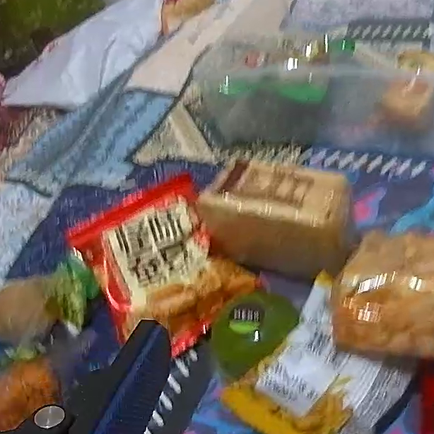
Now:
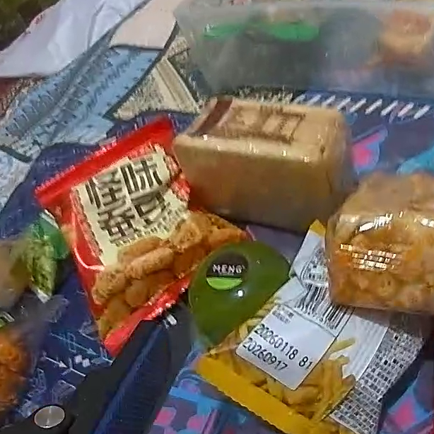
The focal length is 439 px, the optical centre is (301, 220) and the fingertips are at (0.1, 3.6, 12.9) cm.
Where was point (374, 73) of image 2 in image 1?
[376, 130]
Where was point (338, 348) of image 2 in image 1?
[339, 383]
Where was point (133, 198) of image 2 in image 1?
[159, 246]
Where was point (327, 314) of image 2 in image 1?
[331, 355]
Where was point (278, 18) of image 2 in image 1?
[288, 80]
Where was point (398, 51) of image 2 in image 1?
[399, 112]
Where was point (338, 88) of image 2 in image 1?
[343, 142]
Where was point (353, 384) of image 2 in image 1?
[352, 412]
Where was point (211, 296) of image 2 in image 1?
[232, 338]
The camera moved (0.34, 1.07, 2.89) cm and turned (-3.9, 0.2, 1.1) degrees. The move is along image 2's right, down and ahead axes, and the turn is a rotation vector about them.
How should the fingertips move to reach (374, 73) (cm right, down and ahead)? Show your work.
In image 1: (376, 130)
Lens distortion: too large to triangulate
Depth by eye: about 25.9 cm
Right of the camera: about 4.5 cm
Down from the camera: about -9.1 cm
From the fingertips = (right, down, depth) - fingertips = (4.5, -9.1, 25.9) - (0.1, 3.6, 12.9) = (4.4, -12.7, 13.0) cm
Would closing now pinch that exact spot? no
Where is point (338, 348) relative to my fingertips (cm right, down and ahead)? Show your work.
In image 1: (339, 383)
Lens distortion: small
Without the rotation = (339, 383) rotated by (3.9, -0.2, -1.1) degrees = (339, 349)
Disparity in x = 339 - 338 = 1 px, too small to triangulate
Depth by eye: about 13.3 cm
Right of the camera = (x - centre x) * depth / focal length = (338 - 301) * 13.3 / 439 = 1.1 cm
Down from the camera = (y - centre y) * depth / focal length = (348 - 220) * 13.3 / 439 = 3.9 cm
From the fingertips = (right, down, depth) - fingertips = (1.1, 3.9, 13.3) - (0.1, 3.6, 12.9) = (1.0, 0.3, 0.4) cm
Would closing now pinch that exact spot? yes
